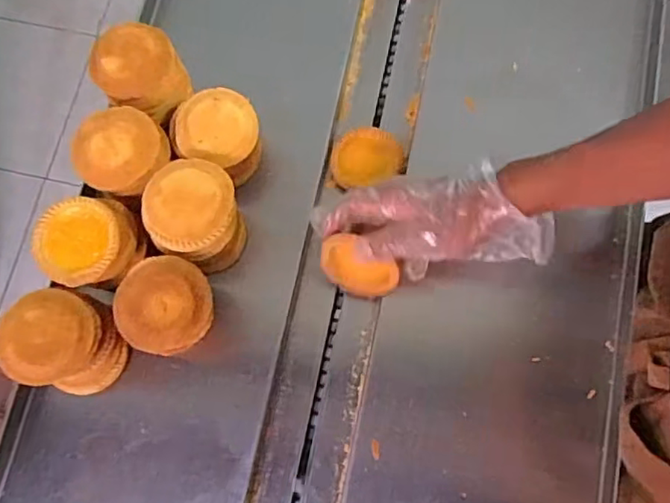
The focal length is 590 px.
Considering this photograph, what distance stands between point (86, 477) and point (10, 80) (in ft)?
4.309

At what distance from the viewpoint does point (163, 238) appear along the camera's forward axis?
46.8 centimetres

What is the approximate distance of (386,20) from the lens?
2.087 feet

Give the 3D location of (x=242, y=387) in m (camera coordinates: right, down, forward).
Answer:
(-0.083, 0.122, 0.533)

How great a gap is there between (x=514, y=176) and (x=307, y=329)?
24.4 cm

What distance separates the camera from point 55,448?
0.503 metres

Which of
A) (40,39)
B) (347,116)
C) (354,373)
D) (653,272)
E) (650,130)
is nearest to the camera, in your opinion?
(650,130)

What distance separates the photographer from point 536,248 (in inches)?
17.72

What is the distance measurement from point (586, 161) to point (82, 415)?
455mm

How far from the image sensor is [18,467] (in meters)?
0.500

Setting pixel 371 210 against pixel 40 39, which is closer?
pixel 371 210

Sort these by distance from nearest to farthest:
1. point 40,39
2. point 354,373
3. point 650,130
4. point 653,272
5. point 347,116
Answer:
point 650,130, point 653,272, point 354,373, point 347,116, point 40,39

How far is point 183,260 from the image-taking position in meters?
0.471

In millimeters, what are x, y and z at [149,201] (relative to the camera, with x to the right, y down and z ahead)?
(-146, -40, 468)

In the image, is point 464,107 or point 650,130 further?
point 464,107

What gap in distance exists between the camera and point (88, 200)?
1.591 ft

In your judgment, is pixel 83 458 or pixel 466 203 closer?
pixel 466 203

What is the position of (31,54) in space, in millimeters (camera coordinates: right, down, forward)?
(-768, -499, 1503)

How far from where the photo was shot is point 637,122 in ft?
1.395

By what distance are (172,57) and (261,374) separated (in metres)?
0.291

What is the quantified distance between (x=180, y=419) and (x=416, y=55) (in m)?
0.425

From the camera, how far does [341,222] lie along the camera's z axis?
49.7 centimetres

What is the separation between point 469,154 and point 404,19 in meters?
0.171
